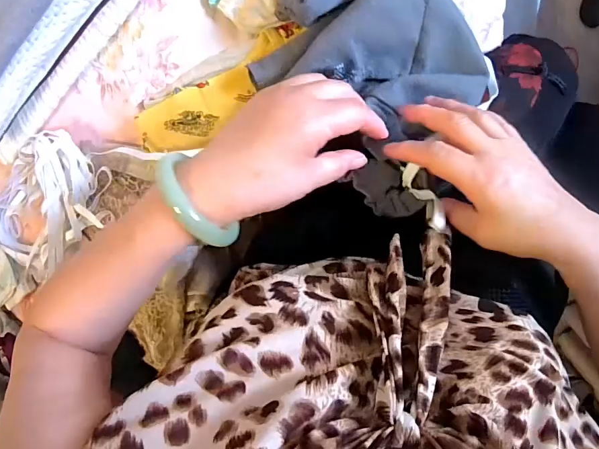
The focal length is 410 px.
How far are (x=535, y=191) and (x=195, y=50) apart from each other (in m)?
0.365

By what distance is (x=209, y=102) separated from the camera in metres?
0.420

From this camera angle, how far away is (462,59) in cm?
35.0

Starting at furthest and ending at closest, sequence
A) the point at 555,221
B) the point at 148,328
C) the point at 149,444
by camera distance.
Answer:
the point at 148,328 > the point at 555,221 > the point at 149,444

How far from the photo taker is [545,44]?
1.404ft

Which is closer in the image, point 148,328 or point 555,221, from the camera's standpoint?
point 555,221

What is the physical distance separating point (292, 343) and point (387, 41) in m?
0.274

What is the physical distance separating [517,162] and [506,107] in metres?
0.157

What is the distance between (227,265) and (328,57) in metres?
0.286

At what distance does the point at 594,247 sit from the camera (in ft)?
0.810

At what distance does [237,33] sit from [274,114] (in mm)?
216

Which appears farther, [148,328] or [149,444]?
[148,328]

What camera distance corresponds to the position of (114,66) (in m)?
0.428

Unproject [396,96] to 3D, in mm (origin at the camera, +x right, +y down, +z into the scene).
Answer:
(84, -112, 344)

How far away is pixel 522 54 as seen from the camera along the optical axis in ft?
1.276

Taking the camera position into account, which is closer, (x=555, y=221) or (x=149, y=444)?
(x=149, y=444)

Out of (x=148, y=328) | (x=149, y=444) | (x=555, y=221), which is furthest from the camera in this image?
(x=148, y=328)

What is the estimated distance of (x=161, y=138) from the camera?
0.437 meters

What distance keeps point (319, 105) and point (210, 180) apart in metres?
0.085

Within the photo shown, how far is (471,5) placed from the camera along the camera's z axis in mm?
390

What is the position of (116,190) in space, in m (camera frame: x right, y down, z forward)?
(-0.218, -0.034, 0.454)

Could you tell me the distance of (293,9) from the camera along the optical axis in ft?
1.118

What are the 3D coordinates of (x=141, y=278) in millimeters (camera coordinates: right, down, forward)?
(-116, 42, 287)
